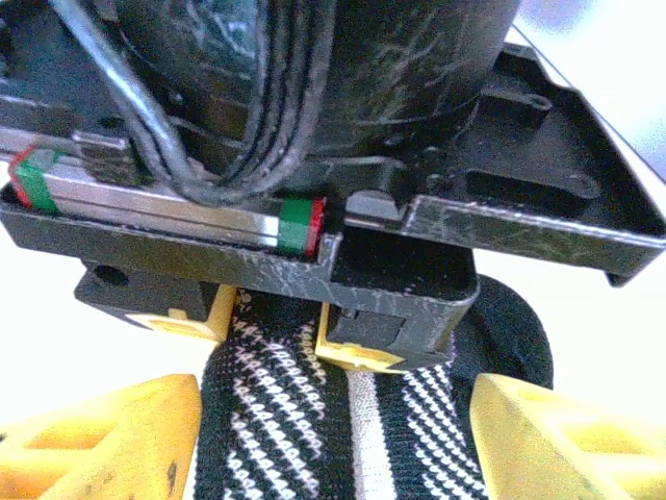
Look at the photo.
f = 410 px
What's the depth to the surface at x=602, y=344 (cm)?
17.3 centimeters
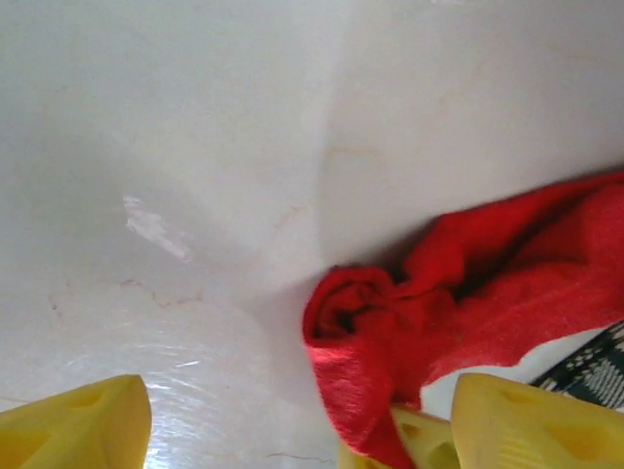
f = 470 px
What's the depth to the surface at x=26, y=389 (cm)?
12.1 centimeters
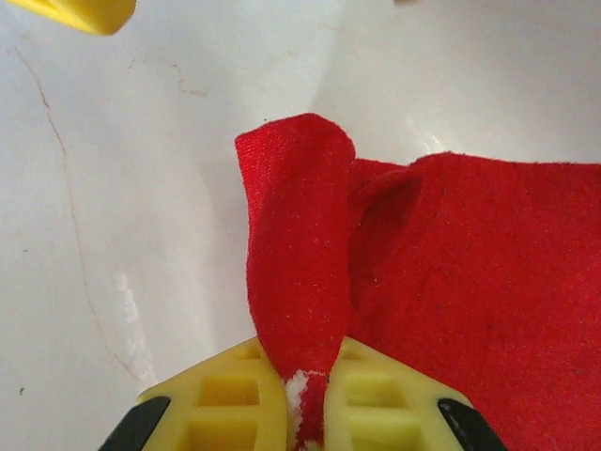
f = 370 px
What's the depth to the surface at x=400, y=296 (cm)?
9.4 centimeters
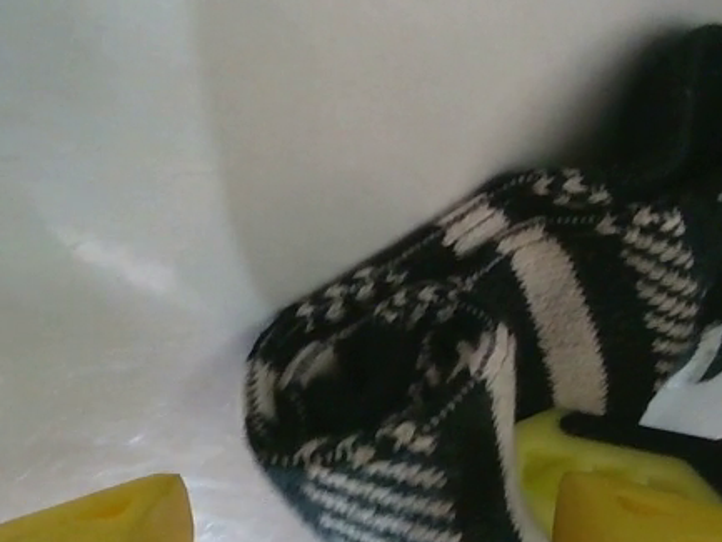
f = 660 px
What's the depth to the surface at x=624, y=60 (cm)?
10.6 centimeters
